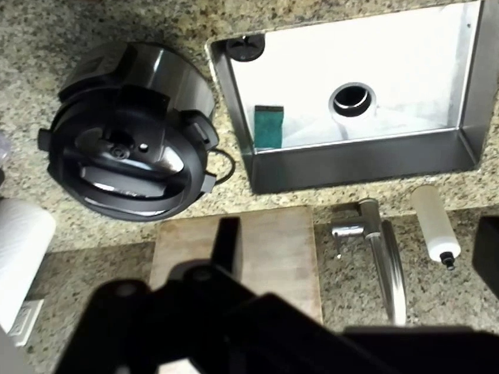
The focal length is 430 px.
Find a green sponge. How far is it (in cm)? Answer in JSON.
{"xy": [269, 126], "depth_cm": 96.9}
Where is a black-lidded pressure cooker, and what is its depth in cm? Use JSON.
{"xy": [129, 138], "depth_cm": 57.7}
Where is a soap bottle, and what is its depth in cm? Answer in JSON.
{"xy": [433, 224], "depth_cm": 94.4}
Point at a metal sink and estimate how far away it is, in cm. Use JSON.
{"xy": [365, 161], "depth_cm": 98.6}
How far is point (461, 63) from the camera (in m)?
0.87
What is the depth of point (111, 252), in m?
1.11
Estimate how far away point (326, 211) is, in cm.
103.5
